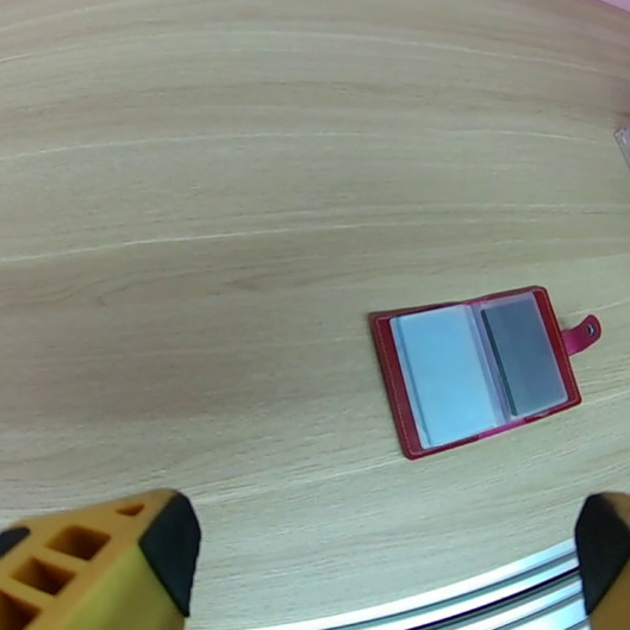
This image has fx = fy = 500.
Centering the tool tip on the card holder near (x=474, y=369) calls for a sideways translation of 6.8 cm right.
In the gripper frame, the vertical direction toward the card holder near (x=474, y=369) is down.
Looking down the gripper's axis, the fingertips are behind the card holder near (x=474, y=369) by 22.9 cm.
